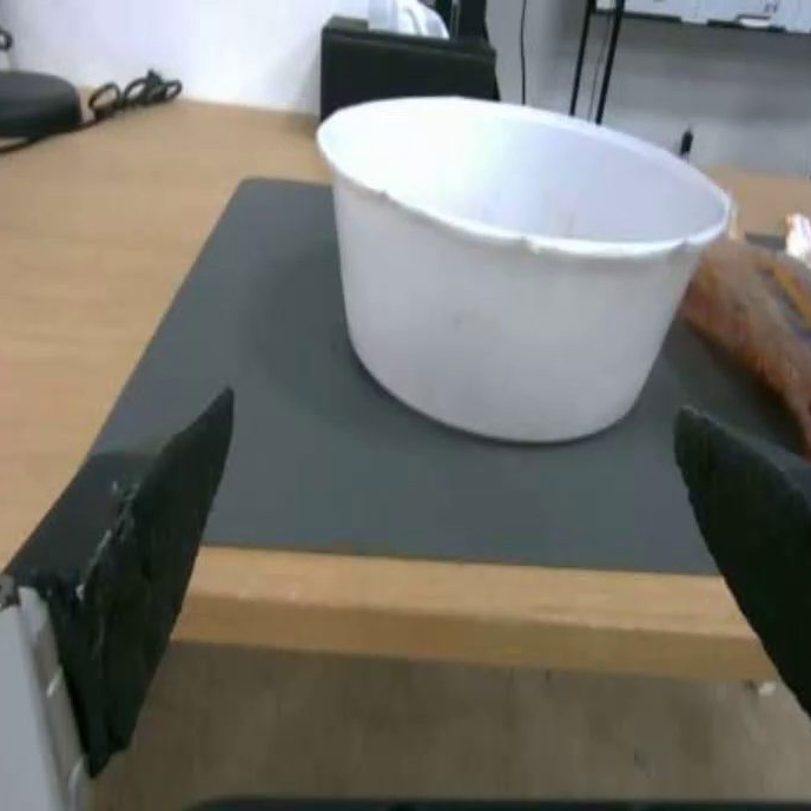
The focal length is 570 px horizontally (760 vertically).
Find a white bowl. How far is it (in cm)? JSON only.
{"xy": [523, 243], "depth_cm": 24.0}
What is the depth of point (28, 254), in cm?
41.2
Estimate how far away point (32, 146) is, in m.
0.575
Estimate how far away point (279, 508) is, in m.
0.257
